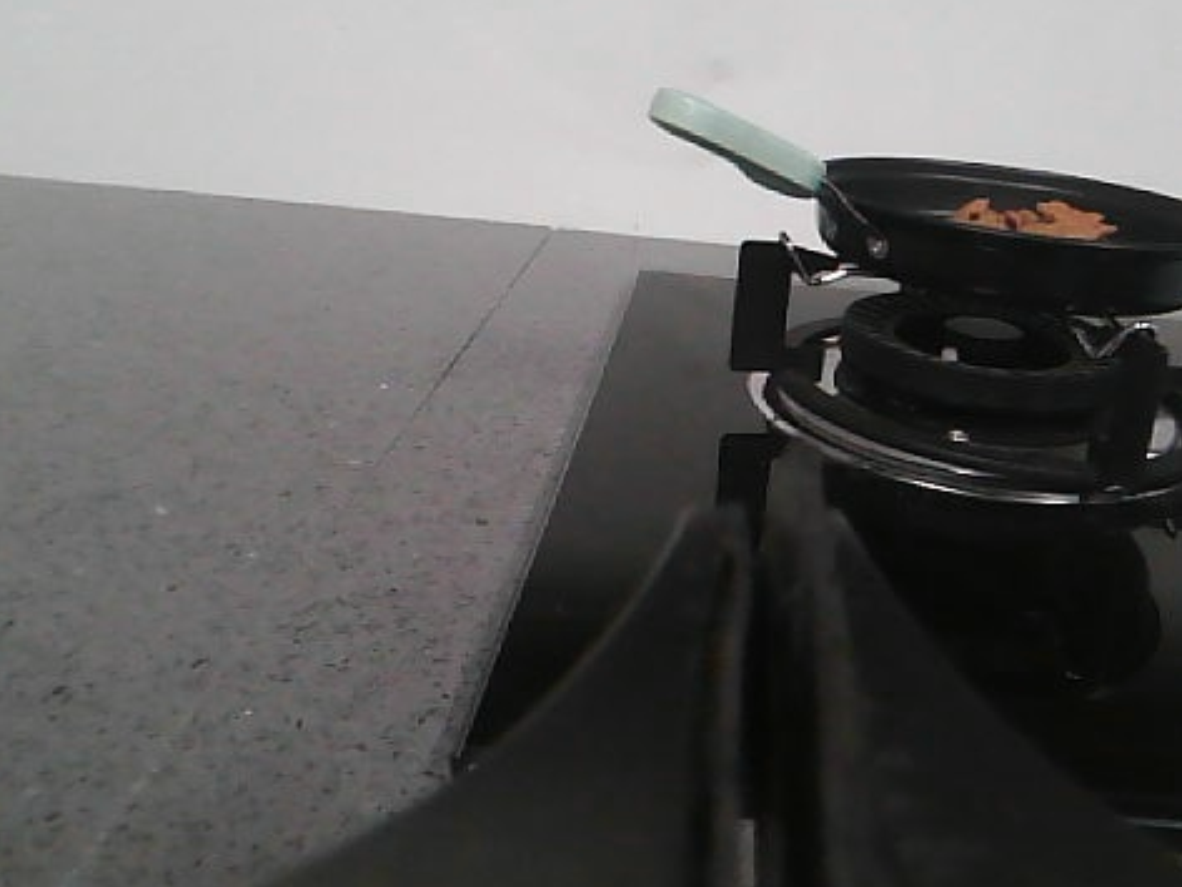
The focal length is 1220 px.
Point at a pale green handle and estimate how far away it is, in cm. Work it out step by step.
Pixel: (737, 139)
Edges: (653, 103), (821, 187)
Size in the image = sqrt((821 - 653)^2 + (187 - 103)^2) = 188 px
Physical size: about 6.2 cm
Distance = focal length * physical size / size in the image = 1220 * 6.2 / 188 = 40.2 cm
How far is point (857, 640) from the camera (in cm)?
9.4
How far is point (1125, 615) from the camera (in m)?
0.343
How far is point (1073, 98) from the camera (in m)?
0.727
